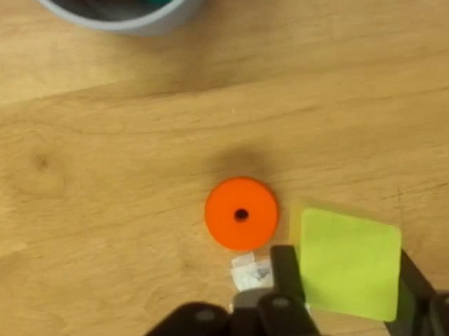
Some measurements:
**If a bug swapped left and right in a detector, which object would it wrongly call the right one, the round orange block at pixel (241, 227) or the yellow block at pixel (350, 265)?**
the round orange block

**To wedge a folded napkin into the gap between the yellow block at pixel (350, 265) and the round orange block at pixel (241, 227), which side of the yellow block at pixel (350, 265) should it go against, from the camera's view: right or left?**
left

